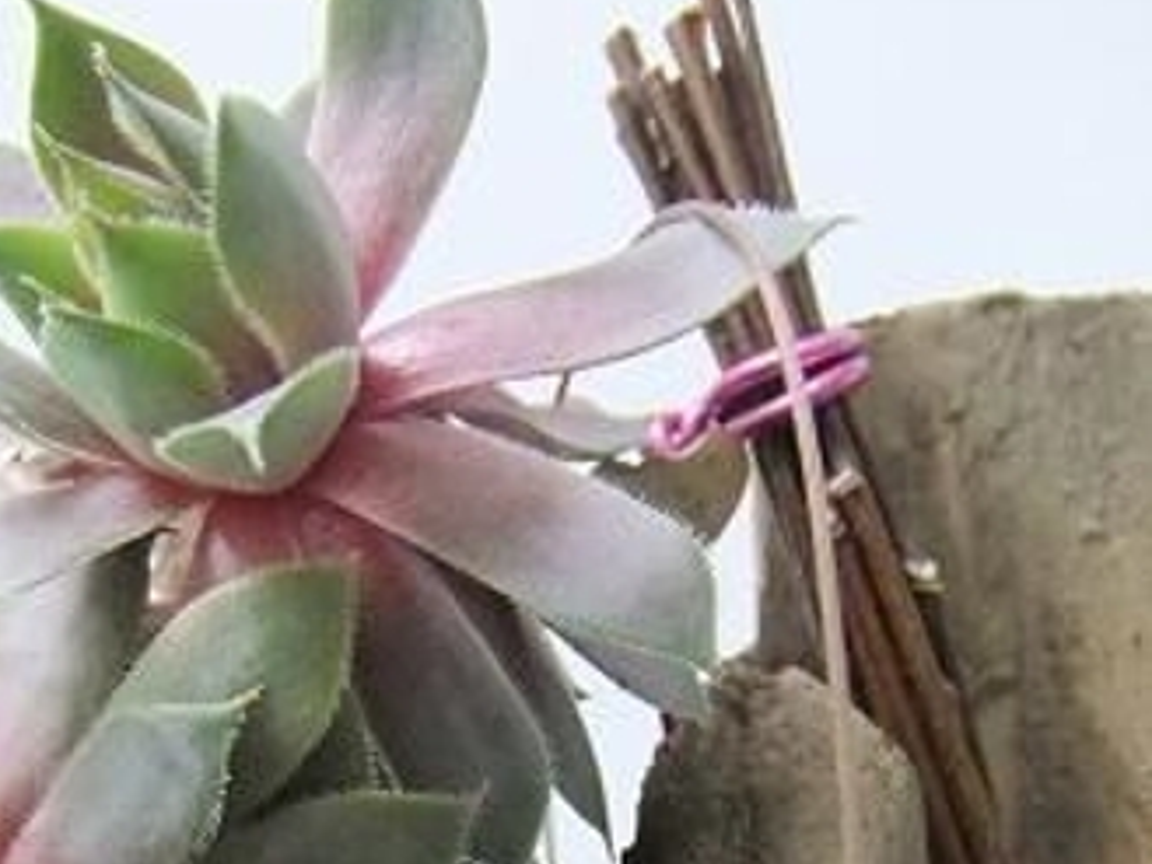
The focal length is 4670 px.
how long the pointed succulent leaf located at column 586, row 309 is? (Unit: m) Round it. 0.03 m
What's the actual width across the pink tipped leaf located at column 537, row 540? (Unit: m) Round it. 0.01 m
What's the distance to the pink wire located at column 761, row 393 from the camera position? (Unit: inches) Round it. 13 in
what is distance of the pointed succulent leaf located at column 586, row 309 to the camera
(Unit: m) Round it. 0.32 m
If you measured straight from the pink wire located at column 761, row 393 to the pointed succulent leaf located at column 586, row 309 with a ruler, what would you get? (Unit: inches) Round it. 1 in
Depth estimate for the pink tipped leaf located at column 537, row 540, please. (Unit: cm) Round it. 31 cm
